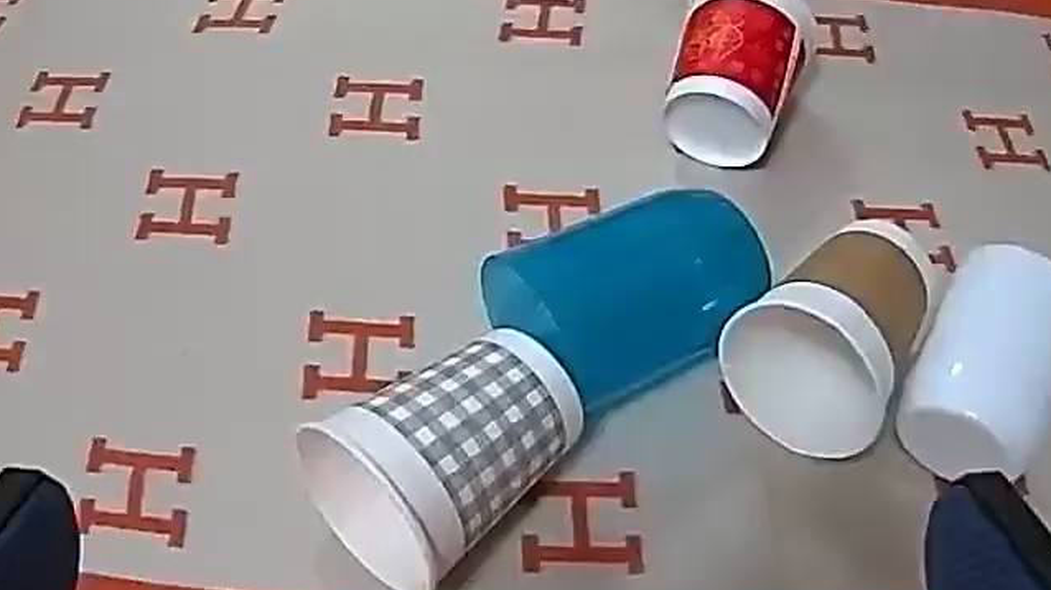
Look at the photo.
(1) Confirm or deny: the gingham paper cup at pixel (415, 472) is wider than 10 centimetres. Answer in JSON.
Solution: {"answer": false}
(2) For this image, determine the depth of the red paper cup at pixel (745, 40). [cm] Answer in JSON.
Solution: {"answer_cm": 46.3}
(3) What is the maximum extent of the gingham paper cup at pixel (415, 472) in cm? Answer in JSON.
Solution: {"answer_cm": 10.2}
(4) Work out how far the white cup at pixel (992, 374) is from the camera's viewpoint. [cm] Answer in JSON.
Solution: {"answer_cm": 35.0}
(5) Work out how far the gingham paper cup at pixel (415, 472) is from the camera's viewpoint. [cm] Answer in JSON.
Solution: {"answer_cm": 31.0}
